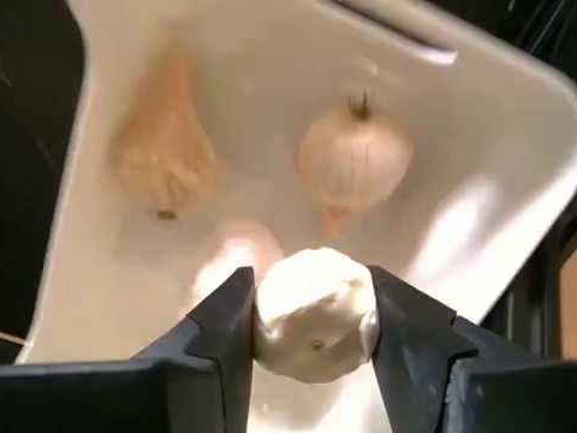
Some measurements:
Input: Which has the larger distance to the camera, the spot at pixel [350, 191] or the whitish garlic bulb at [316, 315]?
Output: The spot at pixel [350, 191]
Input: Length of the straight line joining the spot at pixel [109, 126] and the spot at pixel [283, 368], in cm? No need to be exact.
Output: 10 centimeters
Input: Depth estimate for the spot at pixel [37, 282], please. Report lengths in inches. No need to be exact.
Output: 8 inches
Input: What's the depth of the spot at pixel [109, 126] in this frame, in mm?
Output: 139 millimeters
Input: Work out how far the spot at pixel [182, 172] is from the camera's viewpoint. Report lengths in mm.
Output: 146 millimeters
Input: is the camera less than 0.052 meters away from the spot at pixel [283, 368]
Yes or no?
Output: No
